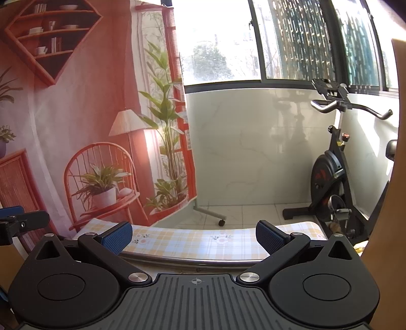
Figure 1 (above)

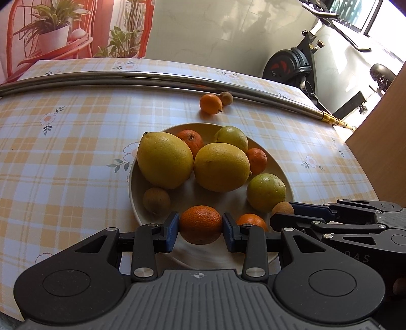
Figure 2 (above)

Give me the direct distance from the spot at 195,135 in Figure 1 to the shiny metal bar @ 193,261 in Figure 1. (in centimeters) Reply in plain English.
In the real scene, the spot at 195,135 in Figure 1 and the shiny metal bar @ 193,261 in Figure 1 are separated by 112.8 centimeters, point to point.
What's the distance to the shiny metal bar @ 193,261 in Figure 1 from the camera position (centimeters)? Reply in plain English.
From the lens, the shiny metal bar @ 193,261 in Figure 1 is about 47.4 centimeters away.
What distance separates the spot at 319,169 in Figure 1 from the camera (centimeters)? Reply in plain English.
The z-distance from the camera to the spot at 319,169 in Figure 1 is 113.9 centimeters.
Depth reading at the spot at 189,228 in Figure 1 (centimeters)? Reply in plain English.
The spot at 189,228 in Figure 1 has a depth from the camera of 141.0 centimeters.
